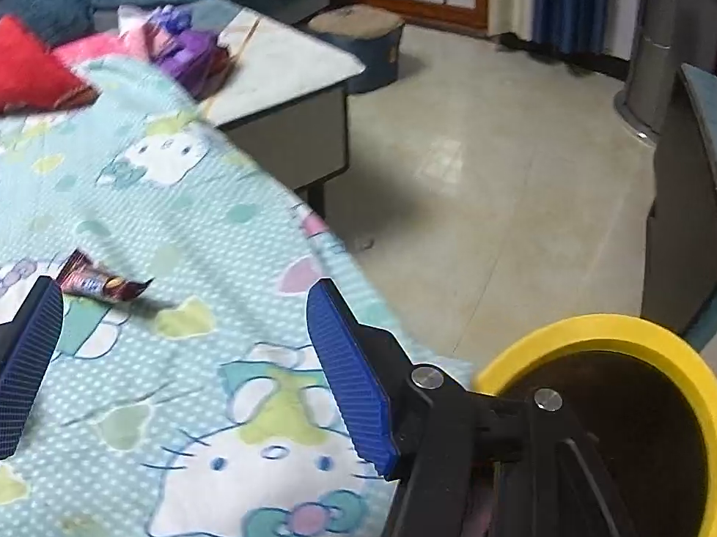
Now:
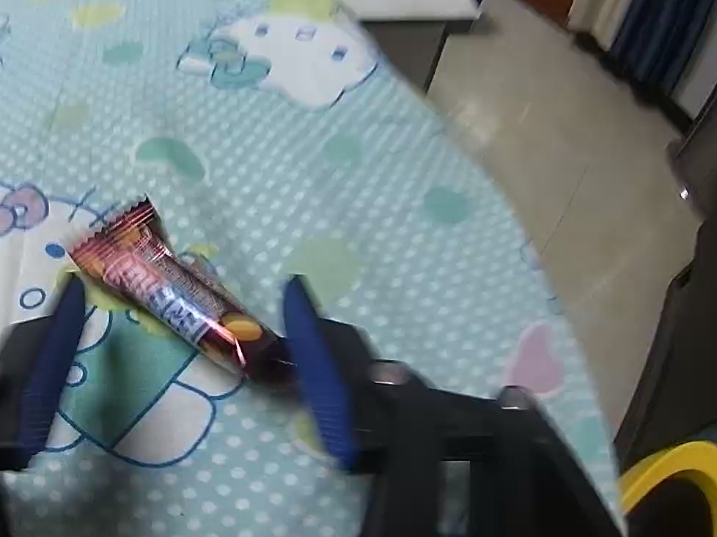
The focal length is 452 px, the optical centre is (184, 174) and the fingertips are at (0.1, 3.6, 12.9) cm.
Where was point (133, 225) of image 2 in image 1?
[75, 261]
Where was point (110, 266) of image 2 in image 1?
[65, 278]
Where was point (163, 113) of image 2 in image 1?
[89, 209]
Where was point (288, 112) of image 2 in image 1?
[153, 192]
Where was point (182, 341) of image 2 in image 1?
[103, 304]
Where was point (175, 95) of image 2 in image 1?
[95, 199]
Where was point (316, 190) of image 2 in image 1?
[164, 225]
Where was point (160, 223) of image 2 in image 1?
[87, 257]
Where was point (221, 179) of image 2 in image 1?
[120, 234]
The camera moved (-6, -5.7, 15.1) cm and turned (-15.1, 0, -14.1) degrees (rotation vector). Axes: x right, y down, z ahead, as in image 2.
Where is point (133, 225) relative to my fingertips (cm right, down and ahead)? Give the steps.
In image 1: (75, 261)
Lens distortion: small
Corrected for the turn = (75, 261) rotated by (15.1, 0, 14.1) degrees = (73, 113)
Parallax in y = 113 − 225 = -112 px
Pixels from centre = 113 − 174 = -61 px
Depth = (focal length × move down − pixels from centre × move ahead) / parallax = (452 × (-5.7) − (-61) × 15.1) / (-112) = (-2576.4 − (-921.1)) / (-112) = -1655.3 / (-112) = 14.8 cm
Right of the camera = (x − centre x) × depth / focal length = (133 − 184) × 14.8 / 452 = -1.7 cm
Down from the camera = (y − centre y) × depth / focal length = (225 − 174) × 14.8 / 452 = 1.7 cm
From the fingertips = (right, down, depth) − fingertips = (-1.7, 1.7, 14.8) − (0.1, 3.6, 12.9) = (-1.8, -1.9, 1.9) cm
Between the fingers? no
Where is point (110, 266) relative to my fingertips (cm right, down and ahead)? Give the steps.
In image 1: (65, 278)
Lens distortion: small
Corrected for the turn = (65, 278) rotated by (15.1, 0, 14.1) degrees = (60, 127)
Parallax in y = 127 − 266 = -139 px
Pixels from centre = 127 − 174 = -47 px
Depth = (focal length × move down − pixels from centre × move ahead) / parallax = (452 × (-5.7) − (-47) × 15.1) / (-139) = (-2576.4 − (-709.7)) / (-139) = -1866.7 / (-139) = 13.4 cm
Right of the camera = (x − centre x) × depth / focal length = (110 − 184) × 13.4 / 452 = -2.2 cm
Down from the camera = (y − centre y) × depth / focal length = (266 − 174) × 13.4 / 452 = 2.7 cm
From the fingertips = (right, down, depth) − fingertips = (-2.2, 2.7, 13.4) − (0.1, 3.6, 12.9) = (-2.3, -0.9, 0.5) cm
Between the fingers? maybe
